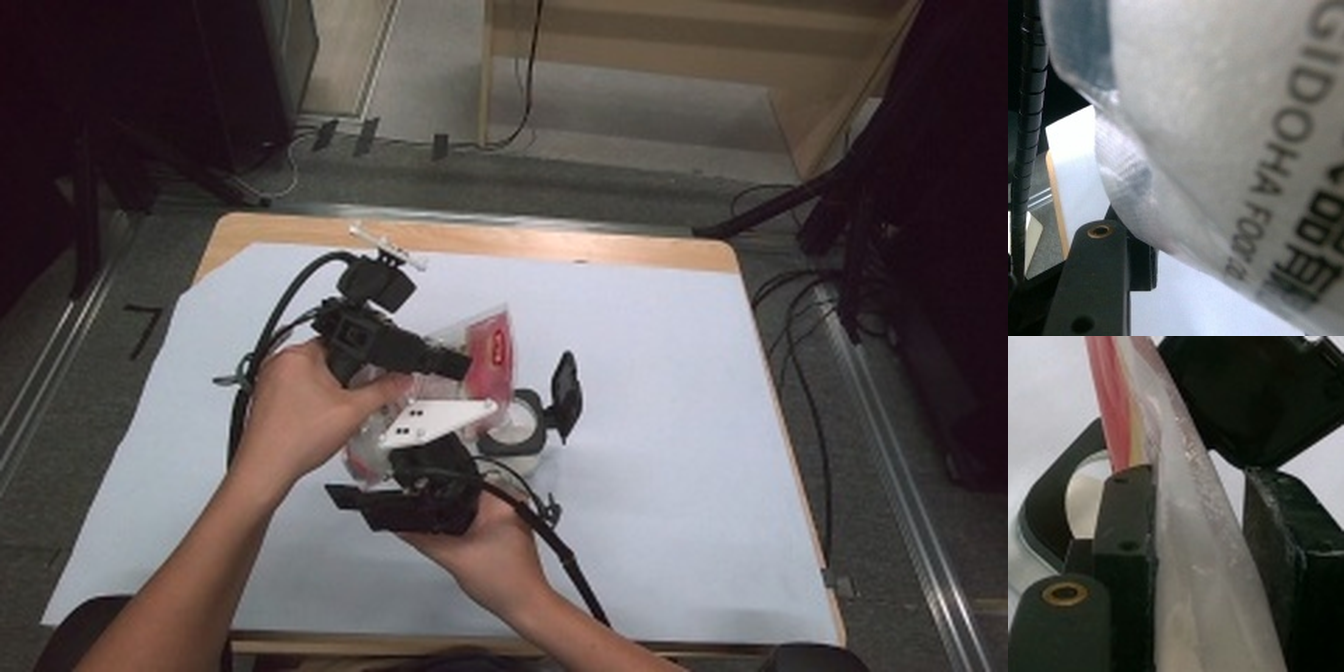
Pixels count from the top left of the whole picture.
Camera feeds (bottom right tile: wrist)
Query: Where along the depth axis is the point at (1189, 606), counting from the camera (centimeters)? Answer in a sentence.
Result: In camera coordinates, the point at (1189, 606) has a depth of 8.1cm.
Query: Which one is less deep in the scene, the point at (1246, 431) or the point at (1048, 396)? Answer in a sentence.
Result: When the point at (1246, 431) and the point at (1048, 396) are compared by distance to the camera, the closer is the point at (1246, 431).
Query: Quick one: depth of the point at (1078, 337) (centimeters)? Answer in a sentence.
Result: From the viewpoint of this photo, the point at (1078, 337) is 33.7cm away.
Query: I'd like the distance from the camera to the point at (1236, 650). [centimeters] Answer in a sentence.
Result: In this image, the depth of the point at (1236, 650) is roughly 7.5cm.
Query: I need the actual distance from the point at (1048, 396) to the point at (1288, 342), not the on-screen one. [centimeters] Answer in a sentence.
Result: The point at (1048, 396) and the point at (1288, 342) sit about 16.7cm from each other.
Query: What's the as-the-crow-flies distance from the point at (1236, 650) to the point at (1189, 606) (centimeters)? Answer in a sentence.
Result: The point at (1236, 650) and the point at (1189, 606) sit about 1.0cm from each other.
